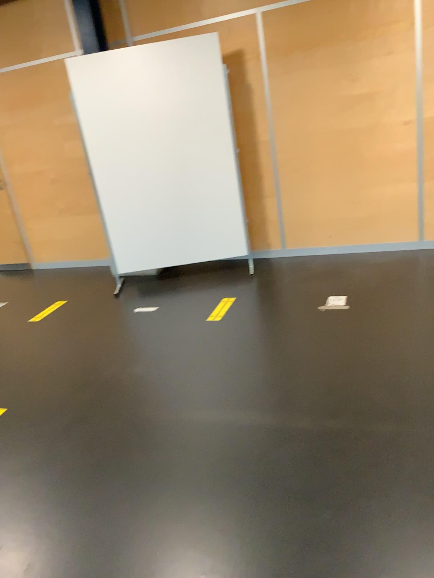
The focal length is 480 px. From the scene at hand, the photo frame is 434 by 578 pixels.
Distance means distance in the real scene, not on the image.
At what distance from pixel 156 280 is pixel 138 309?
0.65 metres

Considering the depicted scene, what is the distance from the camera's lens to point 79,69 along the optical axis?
12.5 feet

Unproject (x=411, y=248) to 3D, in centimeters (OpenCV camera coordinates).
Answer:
(166, -29, 409)

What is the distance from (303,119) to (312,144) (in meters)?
0.22

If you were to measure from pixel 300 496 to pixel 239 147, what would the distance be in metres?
3.16

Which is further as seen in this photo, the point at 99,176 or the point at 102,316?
the point at 99,176

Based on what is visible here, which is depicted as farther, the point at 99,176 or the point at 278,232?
the point at 278,232

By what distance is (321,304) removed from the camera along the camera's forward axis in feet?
11.0

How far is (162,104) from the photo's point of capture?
3857 mm

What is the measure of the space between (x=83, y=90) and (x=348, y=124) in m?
2.16

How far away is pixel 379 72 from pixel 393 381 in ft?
8.27

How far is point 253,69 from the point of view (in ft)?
13.1

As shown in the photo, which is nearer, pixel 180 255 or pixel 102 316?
pixel 102 316

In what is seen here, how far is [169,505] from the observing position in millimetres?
1859

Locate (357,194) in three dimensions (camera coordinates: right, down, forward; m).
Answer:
(1.21, -0.76, 4.11)

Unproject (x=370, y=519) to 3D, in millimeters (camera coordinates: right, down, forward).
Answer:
(536, 820, 1661)

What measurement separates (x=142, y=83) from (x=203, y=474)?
3.04 m

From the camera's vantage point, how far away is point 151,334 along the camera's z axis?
336 cm

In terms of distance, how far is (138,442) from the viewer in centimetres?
226

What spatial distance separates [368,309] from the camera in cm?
318

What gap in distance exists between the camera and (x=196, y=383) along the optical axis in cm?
266

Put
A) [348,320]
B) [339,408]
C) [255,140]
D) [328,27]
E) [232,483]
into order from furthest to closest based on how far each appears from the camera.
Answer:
[255,140] > [328,27] > [348,320] > [339,408] > [232,483]

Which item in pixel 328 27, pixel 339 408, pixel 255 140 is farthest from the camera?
pixel 255 140
